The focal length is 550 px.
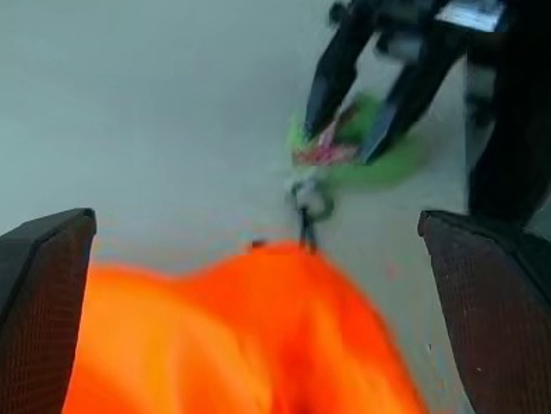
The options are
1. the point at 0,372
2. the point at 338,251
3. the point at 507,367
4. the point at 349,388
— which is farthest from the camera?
the point at 338,251

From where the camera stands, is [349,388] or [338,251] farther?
[338,251]

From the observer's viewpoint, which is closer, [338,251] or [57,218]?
[57,218]

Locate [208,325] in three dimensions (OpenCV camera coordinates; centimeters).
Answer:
(-2.0, 3.5, 16.4)

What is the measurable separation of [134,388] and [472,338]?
10.5cm

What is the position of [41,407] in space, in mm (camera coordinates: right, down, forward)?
(-31, 27, 71)

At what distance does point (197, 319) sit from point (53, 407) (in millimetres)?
90

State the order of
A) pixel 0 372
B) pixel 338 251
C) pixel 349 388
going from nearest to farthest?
pixel 0 372 < pixel 349 388 < pixel 338 251

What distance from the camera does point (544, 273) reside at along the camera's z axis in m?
0.076

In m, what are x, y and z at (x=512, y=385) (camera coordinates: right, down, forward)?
(0.032, 0.024, 0.079)

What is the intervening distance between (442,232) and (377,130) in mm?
203

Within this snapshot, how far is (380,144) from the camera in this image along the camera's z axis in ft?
0.969

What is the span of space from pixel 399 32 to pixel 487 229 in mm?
218

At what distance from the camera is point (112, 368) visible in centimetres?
16.3

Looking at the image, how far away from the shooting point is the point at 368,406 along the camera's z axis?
15.4 cm

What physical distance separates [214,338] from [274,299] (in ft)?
0.075

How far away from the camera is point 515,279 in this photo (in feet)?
0.256

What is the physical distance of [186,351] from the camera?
161 millimetres

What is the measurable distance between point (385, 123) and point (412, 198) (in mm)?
44

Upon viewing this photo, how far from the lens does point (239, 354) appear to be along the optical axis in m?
0.158

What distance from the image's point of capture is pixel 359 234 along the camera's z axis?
256 millimetres

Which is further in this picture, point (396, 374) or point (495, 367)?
point (396, 374)

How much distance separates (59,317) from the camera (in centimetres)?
7.9
